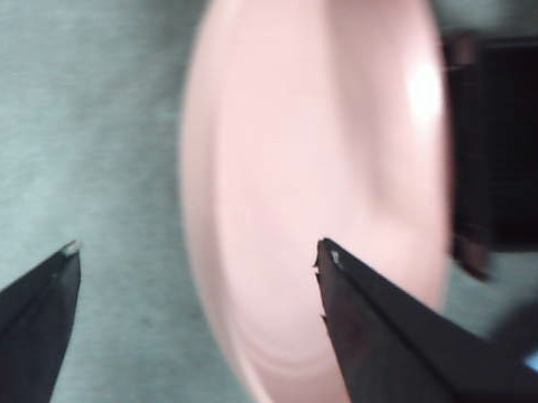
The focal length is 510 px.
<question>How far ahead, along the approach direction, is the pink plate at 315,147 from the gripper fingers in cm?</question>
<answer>12.2</answer>
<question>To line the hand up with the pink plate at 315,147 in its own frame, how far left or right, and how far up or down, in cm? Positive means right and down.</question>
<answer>+5.4, +2.0</answer>
